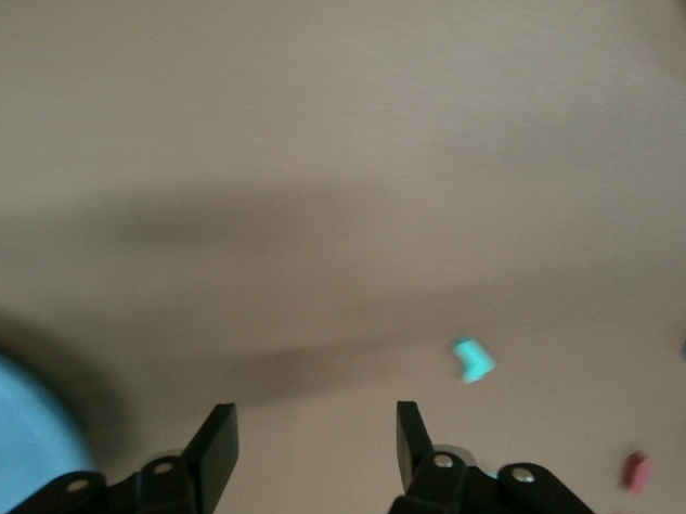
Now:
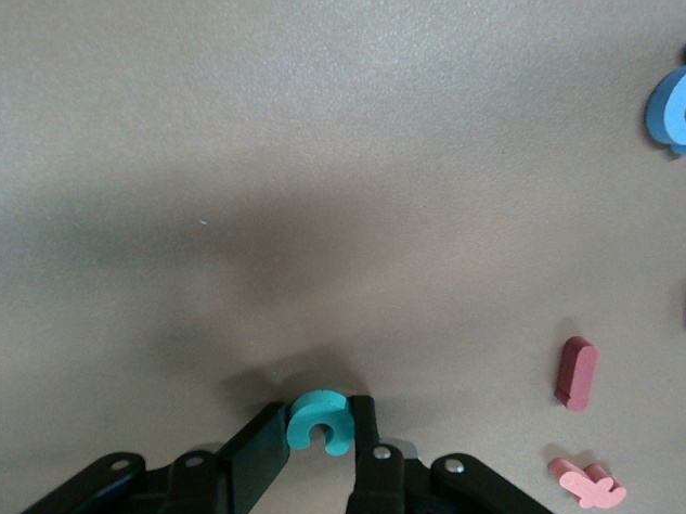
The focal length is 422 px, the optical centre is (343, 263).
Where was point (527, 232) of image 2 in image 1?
[617, 396]
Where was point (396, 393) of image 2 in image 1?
hidden
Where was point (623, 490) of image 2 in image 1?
out of view
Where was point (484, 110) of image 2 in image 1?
[605, 338]
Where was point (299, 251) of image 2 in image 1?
[502, 398]
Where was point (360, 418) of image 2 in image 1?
on the gripper
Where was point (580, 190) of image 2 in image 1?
[647, 377]
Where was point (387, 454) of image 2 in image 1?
on the gripper
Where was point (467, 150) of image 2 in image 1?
[594, 355]
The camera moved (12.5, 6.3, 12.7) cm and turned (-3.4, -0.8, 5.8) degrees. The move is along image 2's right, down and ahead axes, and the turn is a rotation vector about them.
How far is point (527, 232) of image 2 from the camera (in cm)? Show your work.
In image 1: (617, 396)
Lens distortion: small
With the camera's turn undone = (617, 396) rotated by (3.4, 0.8, -5.8) degrees = (632, 342)
Parallax in y = 342 - 232 = 110 px
Pixels from centre = 342 - 263 = 79 px
Depth = (focal length * move down - pixels from centre * move ahead) / parallax = (422 * 6.3 - 79 * 12.7) / 110 = (2658.6 - 1003.3) / 110 = 1655.3 / 110 = 15.0 cm
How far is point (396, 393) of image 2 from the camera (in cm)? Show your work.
In image 1: hidden, so can't triangulate
Depth ≈ 16.0 cm
